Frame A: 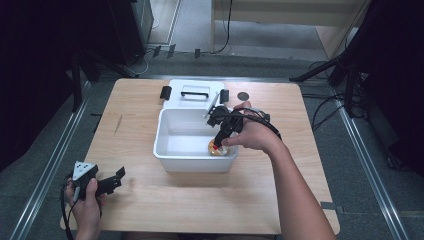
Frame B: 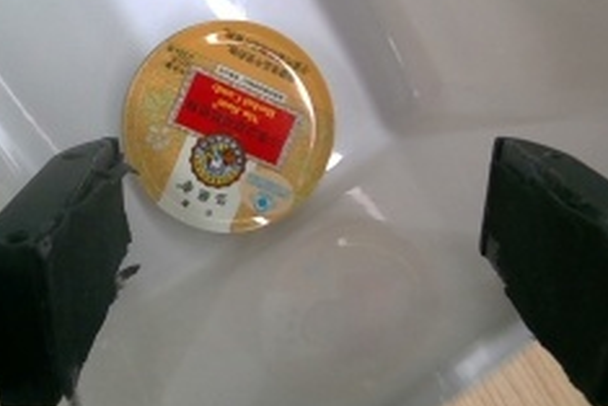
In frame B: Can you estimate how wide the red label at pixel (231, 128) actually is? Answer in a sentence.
Width-wise, the red label at pixel (231, 128) comes in at 15 mm.
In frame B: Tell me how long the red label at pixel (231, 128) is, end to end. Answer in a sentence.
Measured end to end, the red label at pixel (231, 128) is approximately 35 mm.
